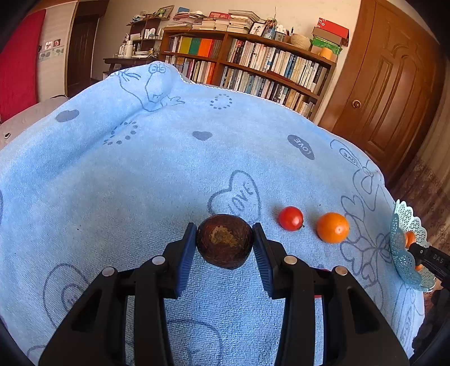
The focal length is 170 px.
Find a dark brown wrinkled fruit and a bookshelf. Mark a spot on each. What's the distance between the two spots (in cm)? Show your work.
Dark brown wrinkled fruit: pixel (224, 239), depth ≈ 10.7 cm
Bookshelf: pixel (221, 61), depth ≈ 110.5 cm
Gap in the image plane ≈ 99.5 cm
Depth gap = 110.5 - 10.7 = 99.8 cm
Distance = sqrt(gap in the image plane^2 + depth gap^2) = sqrt(99.5^2 + 99.8^2) = 140.9 cm
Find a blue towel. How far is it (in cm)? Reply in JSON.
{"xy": [149, 151], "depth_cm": 19.8}
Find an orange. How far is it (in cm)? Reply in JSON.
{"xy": [332, 226], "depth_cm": 15.9}
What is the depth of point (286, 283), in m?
0.07
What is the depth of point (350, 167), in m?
0.34
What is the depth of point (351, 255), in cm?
16.3
